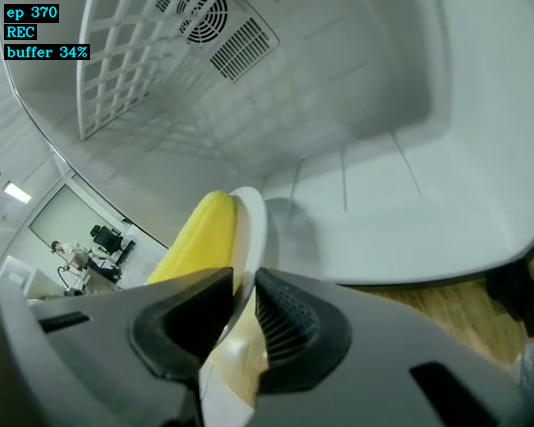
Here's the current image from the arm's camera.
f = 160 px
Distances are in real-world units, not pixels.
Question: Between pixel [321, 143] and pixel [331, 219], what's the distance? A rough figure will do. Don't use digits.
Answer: Five inches

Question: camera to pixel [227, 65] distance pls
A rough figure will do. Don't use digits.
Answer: Seven inches

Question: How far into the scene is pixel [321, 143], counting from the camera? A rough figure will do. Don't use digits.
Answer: Nine inches

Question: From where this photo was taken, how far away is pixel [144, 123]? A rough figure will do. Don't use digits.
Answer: Eight inches

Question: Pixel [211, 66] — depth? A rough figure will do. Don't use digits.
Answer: Seven inches

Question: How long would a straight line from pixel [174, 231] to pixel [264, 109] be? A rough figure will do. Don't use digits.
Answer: Ten inches

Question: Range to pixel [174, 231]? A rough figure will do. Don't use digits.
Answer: Ten inches

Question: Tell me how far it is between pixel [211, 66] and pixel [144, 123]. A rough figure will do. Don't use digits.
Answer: Six inches

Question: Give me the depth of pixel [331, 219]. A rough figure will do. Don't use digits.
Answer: Six inches

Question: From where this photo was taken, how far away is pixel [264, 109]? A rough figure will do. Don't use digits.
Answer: Nine inches

